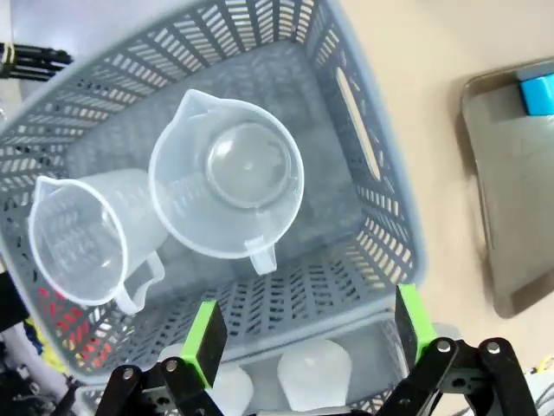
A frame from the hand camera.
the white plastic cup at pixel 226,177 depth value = 29.5 cm
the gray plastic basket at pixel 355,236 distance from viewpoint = 30.1 cm
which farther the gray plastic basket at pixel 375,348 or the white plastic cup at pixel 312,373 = the gray plastic basket
